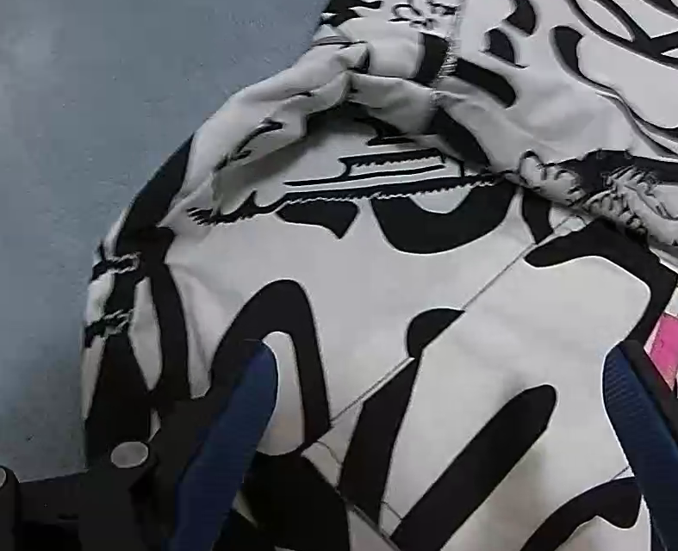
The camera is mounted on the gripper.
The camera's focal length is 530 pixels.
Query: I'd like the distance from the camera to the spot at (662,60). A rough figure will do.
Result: The spot at (662,60) sits about 10 in away.
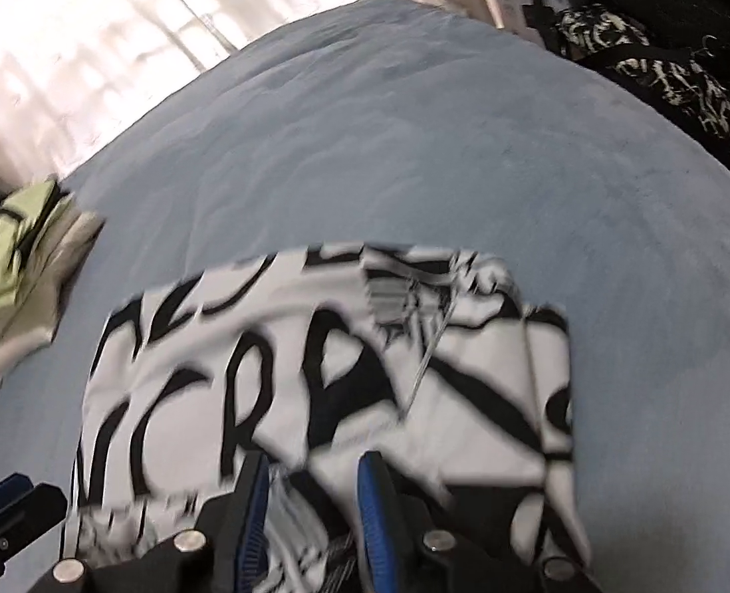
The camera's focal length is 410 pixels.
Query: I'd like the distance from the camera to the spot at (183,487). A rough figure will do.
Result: The spot at (183,487) sits about 7 in away.
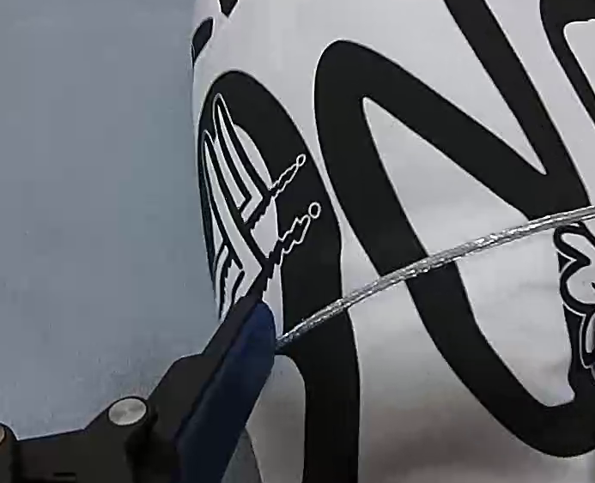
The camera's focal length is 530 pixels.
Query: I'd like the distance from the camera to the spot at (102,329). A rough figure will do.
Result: The spot at (102,329) sits about 8 in away.
